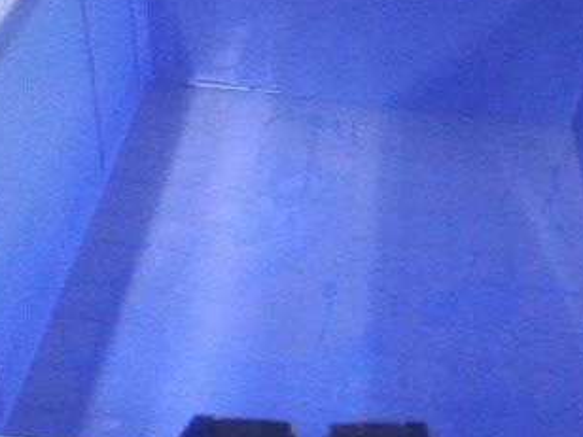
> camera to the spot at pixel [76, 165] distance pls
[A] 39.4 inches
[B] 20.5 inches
B
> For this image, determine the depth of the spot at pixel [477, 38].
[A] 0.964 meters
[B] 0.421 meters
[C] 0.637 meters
C
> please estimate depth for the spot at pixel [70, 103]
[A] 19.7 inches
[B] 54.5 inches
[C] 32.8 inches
A
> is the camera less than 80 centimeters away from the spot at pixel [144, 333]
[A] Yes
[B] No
A
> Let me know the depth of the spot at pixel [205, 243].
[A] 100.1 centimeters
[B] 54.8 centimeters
B
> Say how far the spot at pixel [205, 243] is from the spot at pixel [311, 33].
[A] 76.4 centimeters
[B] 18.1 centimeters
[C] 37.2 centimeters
B
